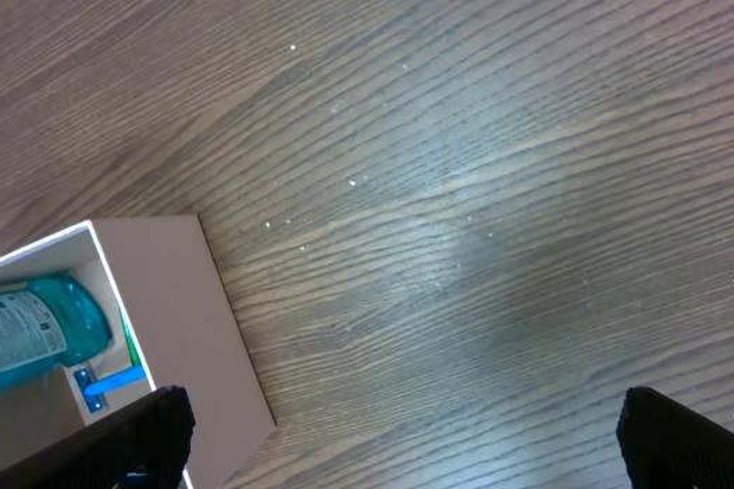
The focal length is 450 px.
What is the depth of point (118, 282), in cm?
26.8
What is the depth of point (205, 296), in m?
0.338
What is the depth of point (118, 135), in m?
0.371
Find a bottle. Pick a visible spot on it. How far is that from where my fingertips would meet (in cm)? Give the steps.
Where the fingertips would meet: at (398, 413), depth ≈ 9.5 cm
Bottle: at (34, 327), depth ≈ 33.5 cm
Forward = object depth - fingertip depth = 33.5 - 9.5 = 24.0 cm
Right of the fingertips ≈ -27.4 cm
Down from the fingertips ≈ 2.4 cm
Straight-line distance = √(forward² + right² + down²) = √(24.0² + (-27.4)² + 2.4²) = 36.5 cm
